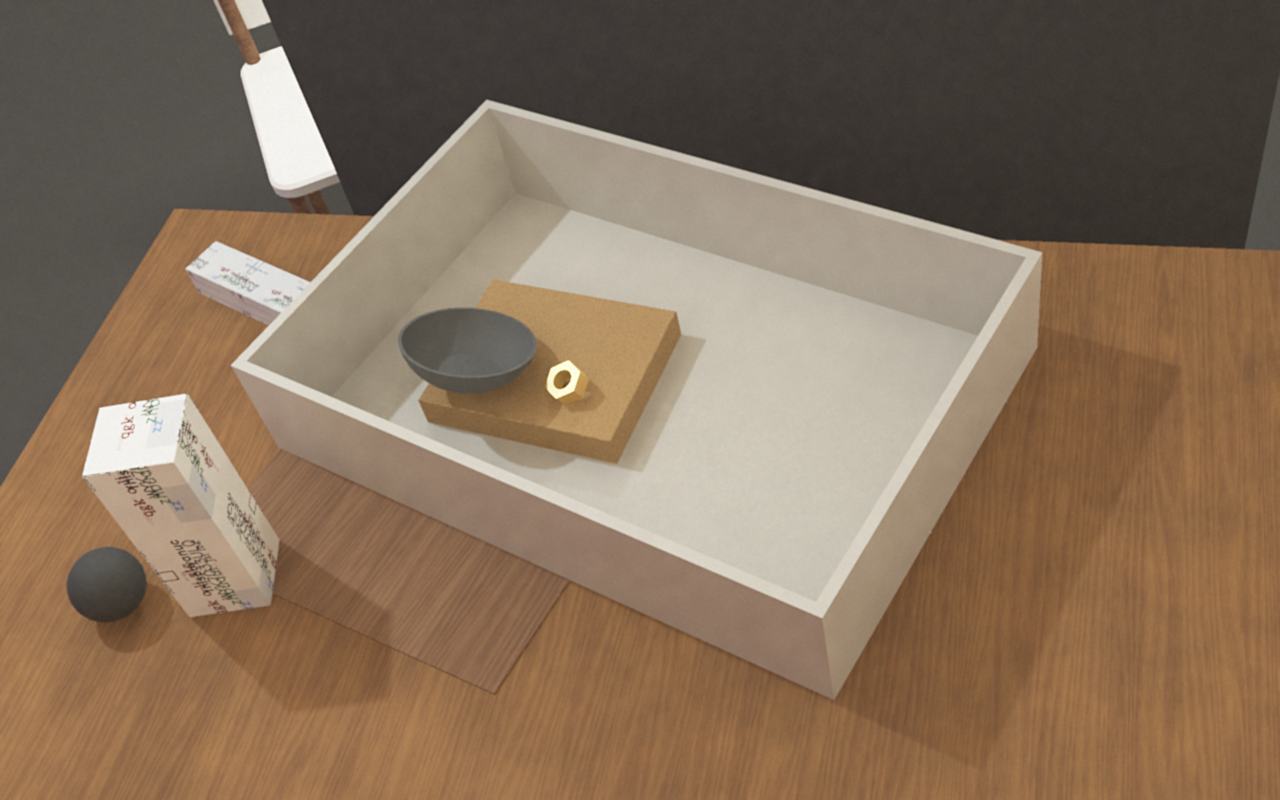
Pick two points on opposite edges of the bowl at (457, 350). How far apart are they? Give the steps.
Actual size: about 12.4 cm
Endpoints: (400, 350), (535, 350)
Size in the image = 535 - 400 = 135 px
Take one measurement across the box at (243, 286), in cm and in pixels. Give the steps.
Actual size: about 5.6 cm
Endpoints: (234, 308), (255, 259)
Size in the image = sqrt((255 - 234)^2 + (308 - 259)^2) = 53 px
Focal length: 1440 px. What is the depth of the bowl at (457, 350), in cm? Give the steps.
Distance from the camera = focal length * actual size / size in the image = 1440 * 12.4 / 135 = 132.3 cm
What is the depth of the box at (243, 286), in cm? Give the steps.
Distance from the camera = focal length * actual size / size in the image = 1440 * 5.6 / 53 = 152.2 cm
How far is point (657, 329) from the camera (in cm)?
135.1
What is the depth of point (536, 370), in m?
1.344
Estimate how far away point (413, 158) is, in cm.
198.6
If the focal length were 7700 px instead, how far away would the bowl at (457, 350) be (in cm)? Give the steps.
Distance from the camera = focal length * actual size / size in the image = 7700 * 12.4 / 135 = 707.3 cm
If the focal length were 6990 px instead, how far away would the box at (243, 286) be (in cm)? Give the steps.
Distance from the camera = focal length * actual size / size in the image = 6990 * 5.6 / 53 = 738.6 cm
